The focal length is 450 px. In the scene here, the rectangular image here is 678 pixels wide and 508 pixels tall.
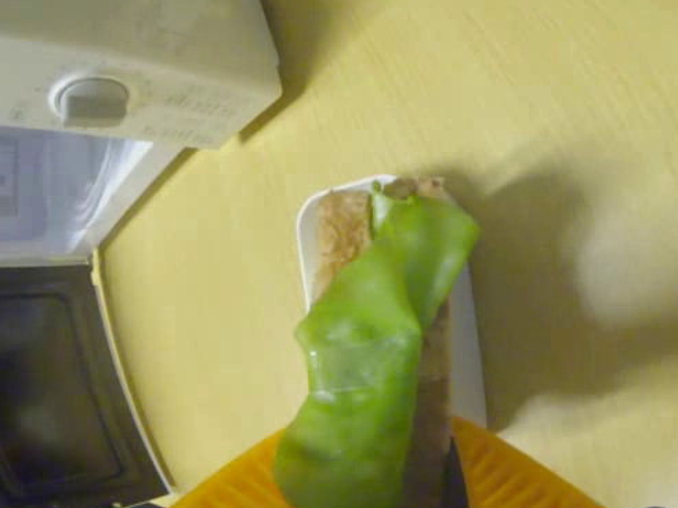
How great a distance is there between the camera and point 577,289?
180 mm

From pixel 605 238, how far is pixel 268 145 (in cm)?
23.4

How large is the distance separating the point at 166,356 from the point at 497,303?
356 mm

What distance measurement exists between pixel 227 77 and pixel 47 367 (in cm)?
44.7

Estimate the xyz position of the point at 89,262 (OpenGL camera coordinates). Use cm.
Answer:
(-33.7, -1.6, -52.8)

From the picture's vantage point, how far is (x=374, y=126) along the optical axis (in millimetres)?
250

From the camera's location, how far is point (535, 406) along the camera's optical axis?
0.193 meters

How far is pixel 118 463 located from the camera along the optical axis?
448 mm

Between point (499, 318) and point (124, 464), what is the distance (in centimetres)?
51.0

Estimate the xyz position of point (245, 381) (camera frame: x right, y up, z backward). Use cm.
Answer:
(-7.7, -11.7, -34.1)

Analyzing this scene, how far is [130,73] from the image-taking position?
0.666 feet

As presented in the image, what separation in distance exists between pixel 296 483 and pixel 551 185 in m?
0.174

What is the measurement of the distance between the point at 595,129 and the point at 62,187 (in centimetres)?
57.5

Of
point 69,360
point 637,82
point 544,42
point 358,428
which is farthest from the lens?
point 69,360

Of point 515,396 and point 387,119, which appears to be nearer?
point 515,396

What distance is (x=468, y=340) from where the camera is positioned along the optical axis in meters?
0.204

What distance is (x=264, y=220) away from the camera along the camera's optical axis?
31.5 cm

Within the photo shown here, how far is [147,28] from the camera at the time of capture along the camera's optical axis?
0.192 meters

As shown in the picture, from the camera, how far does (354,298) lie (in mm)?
104

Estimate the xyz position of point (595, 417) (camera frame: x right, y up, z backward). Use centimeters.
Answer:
(12.0, -9.0, -17.2)

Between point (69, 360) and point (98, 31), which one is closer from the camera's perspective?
point (98, 31)

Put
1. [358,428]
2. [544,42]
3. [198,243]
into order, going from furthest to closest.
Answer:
[198,243] → [544,42] → [358,428]

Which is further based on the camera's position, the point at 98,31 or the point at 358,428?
the point at 98,31
